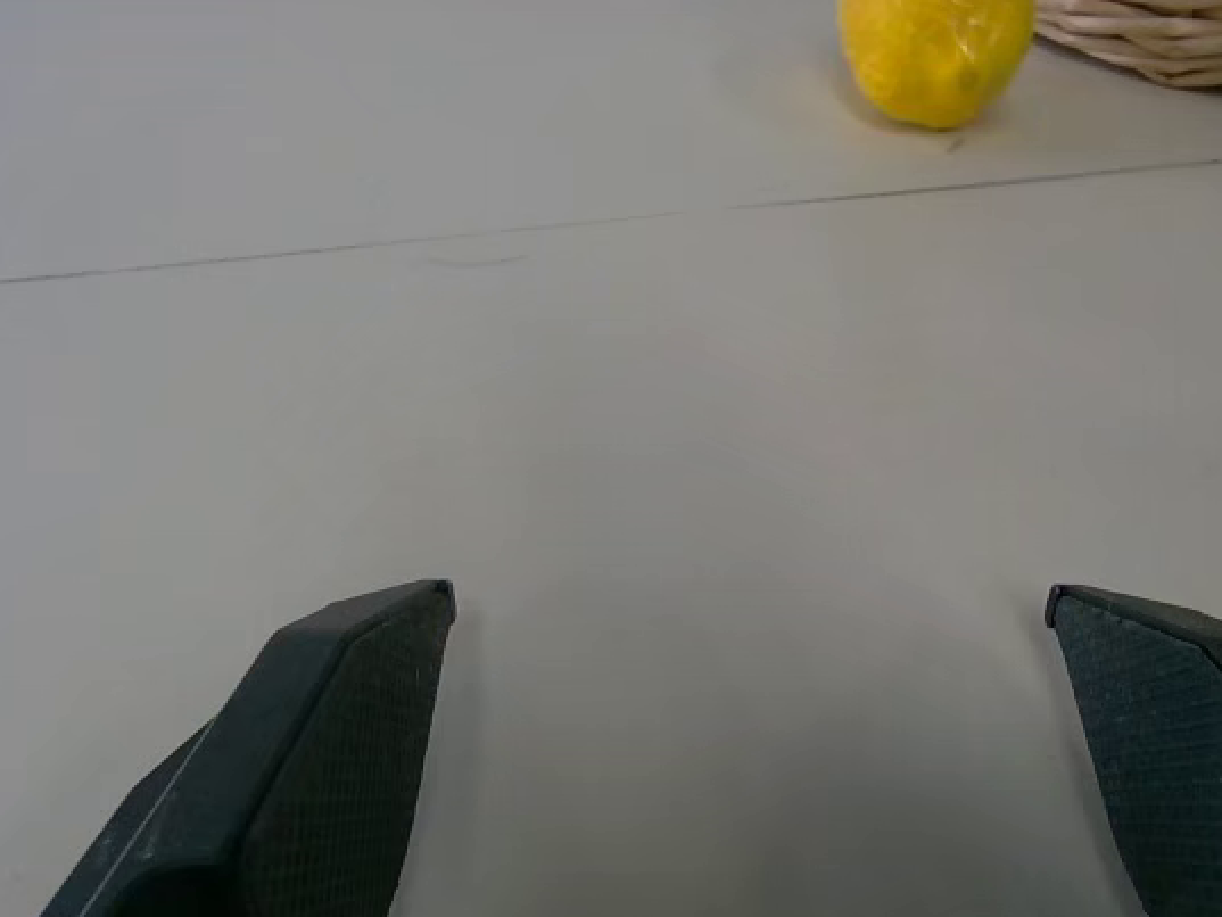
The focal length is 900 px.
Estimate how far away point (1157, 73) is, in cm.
27.0
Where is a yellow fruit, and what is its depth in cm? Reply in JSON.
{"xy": [934, 46], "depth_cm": 21.9}
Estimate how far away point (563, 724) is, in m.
0.105
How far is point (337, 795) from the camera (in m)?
0.069
